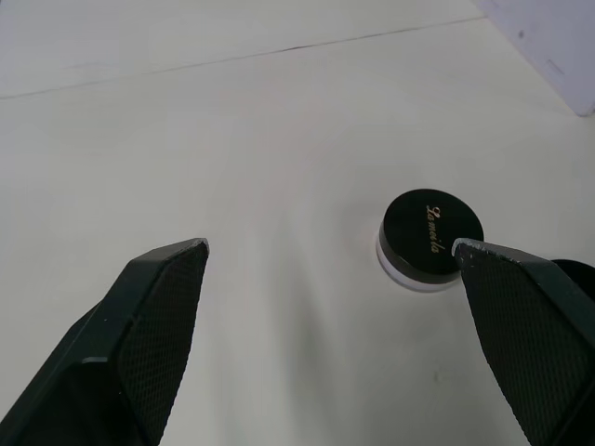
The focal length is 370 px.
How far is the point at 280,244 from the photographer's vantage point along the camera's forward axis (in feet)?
0.721

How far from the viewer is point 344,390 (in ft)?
0.574

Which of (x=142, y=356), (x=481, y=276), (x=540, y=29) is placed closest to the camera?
(x=142, y=356)

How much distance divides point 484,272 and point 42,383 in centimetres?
8.9

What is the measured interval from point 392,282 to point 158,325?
0.514 ft

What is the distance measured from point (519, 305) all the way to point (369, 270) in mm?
136

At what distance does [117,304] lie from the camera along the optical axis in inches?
2.48

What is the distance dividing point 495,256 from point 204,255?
0.071 meters

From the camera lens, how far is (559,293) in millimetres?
65

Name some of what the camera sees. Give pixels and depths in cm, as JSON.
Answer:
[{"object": "compact", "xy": [430, 236], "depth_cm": 18.9}]

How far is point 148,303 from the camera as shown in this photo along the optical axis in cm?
6.4

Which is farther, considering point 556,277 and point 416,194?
point 416,194

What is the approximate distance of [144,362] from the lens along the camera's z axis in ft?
0.205

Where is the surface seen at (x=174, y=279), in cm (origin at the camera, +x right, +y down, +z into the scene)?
(-2.5, 1.2, 7.6)

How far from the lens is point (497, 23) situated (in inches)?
12.63

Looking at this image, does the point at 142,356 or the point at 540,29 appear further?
the point at 540,29

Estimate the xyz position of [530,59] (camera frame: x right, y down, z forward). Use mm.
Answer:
(192, -134, 297)

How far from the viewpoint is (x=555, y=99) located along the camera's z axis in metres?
0.280
